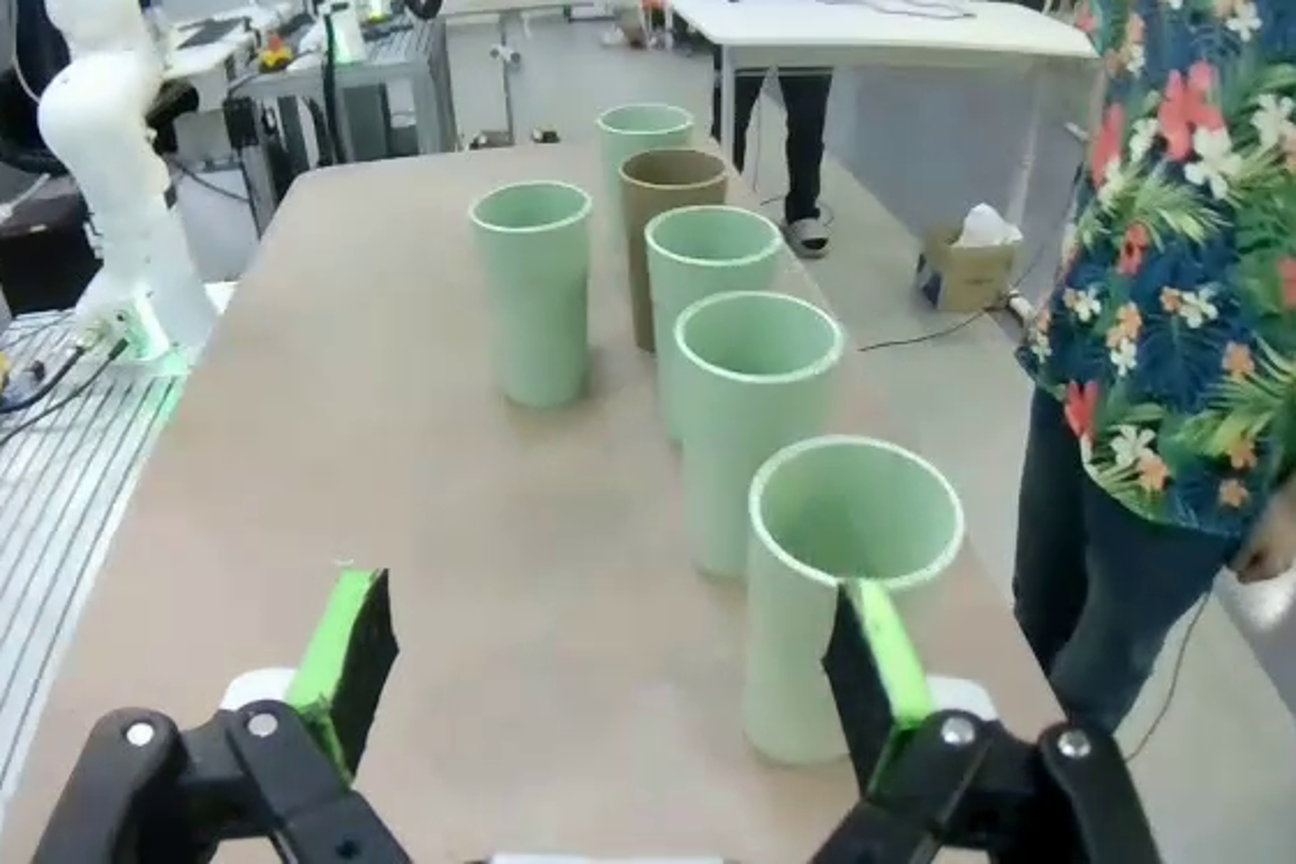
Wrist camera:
What's the mint cup near column 534, row 377's width? Measure in centimetres. Number only.
7.1
Give me the direct distance from the brown cup near column 687, row 172 to the mint cup near column 534, row 377. Measure in centimetres. Number only.
21.1
What is the longest dimension of the mint cup near column 534, row 377? Measure in centimetres. Number only.
17.3
